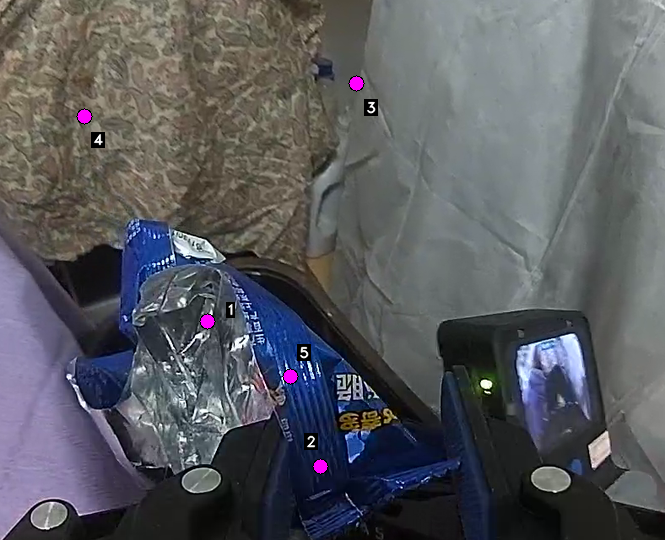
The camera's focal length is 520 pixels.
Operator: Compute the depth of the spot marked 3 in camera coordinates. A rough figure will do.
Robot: about 40 inches
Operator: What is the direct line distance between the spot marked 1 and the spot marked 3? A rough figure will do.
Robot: about 38 inches
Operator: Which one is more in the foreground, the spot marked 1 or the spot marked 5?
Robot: the spot marked 5
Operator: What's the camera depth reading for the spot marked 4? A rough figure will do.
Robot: about 24 inches
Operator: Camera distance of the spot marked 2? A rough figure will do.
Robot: about 4 inches
